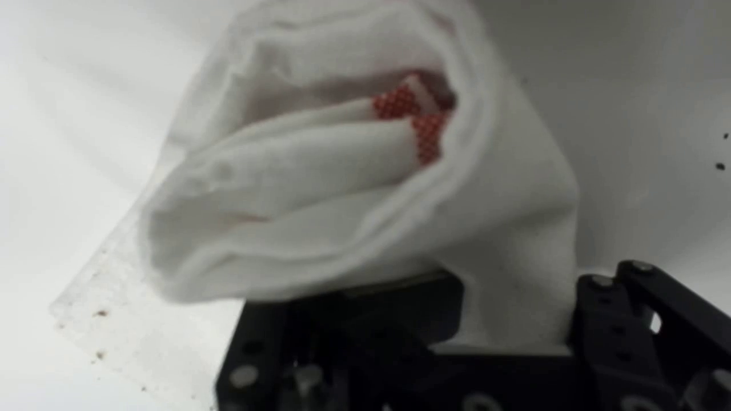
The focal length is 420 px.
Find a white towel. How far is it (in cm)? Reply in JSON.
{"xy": [372, 170], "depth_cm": 12.6}
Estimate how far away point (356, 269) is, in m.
0.126
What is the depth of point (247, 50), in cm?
12.7
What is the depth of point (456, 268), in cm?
13.2
